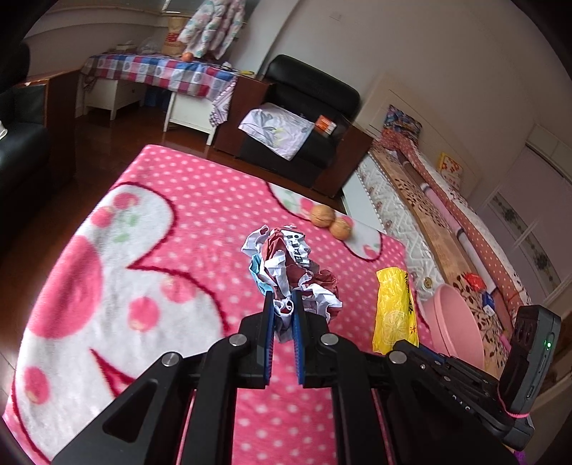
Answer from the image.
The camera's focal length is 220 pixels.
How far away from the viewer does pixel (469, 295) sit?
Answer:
49.2 centimeters
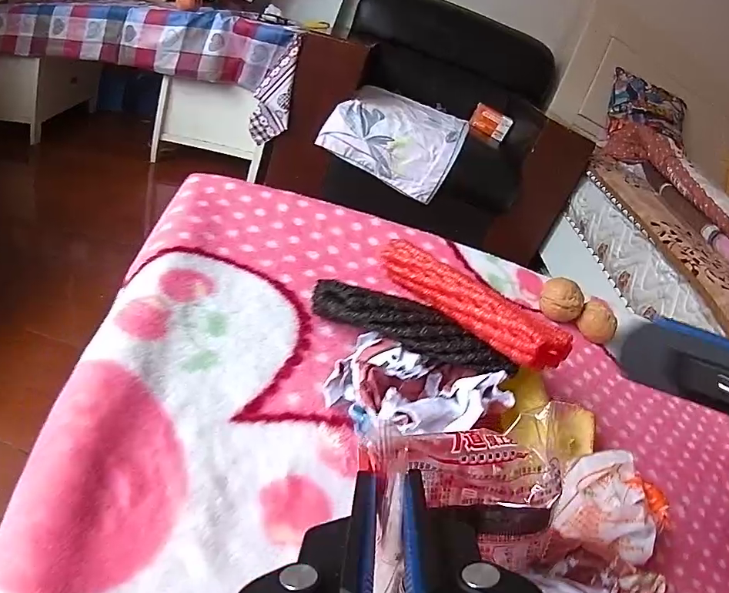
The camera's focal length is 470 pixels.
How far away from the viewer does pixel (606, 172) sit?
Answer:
130.9 centimeters
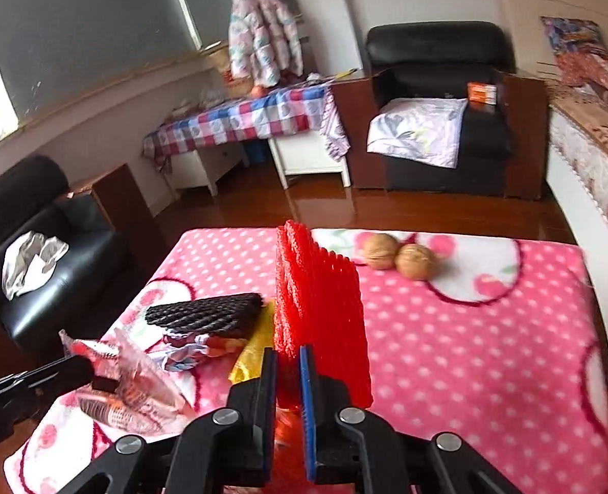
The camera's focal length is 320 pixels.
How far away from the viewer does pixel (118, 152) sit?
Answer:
165.0 centimeters
